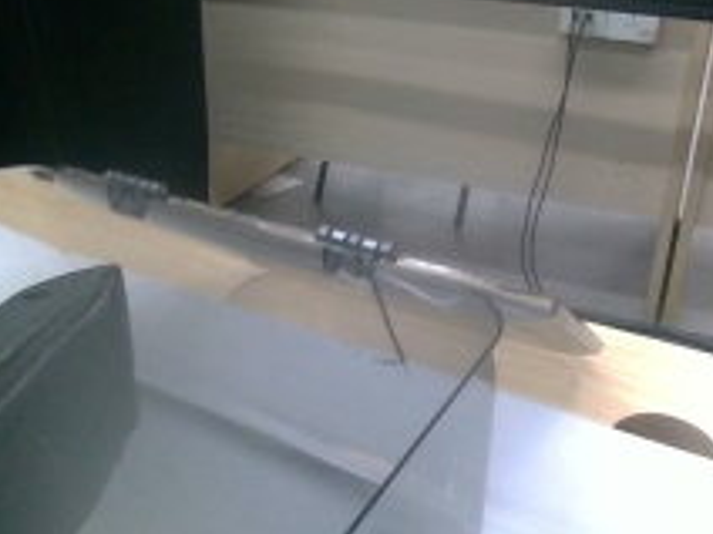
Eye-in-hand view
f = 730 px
how much farther the spot at <257, 99> is than the spot at <203, 156> ... 0.3 m
the spot at <586, 119> depth estimate ... 1.3 m
the spot at <89, 48> camera distance ... 1.4 m
nearer item, the spot at <462, 169> vs the spot at <677, 132> ... the spot at <677, 132>
viewer distance to the spot at <496, 139> ... 1.5 m
Distance (the spot at <203, 156>, the spot at <586, 119>) ... 0.7 m
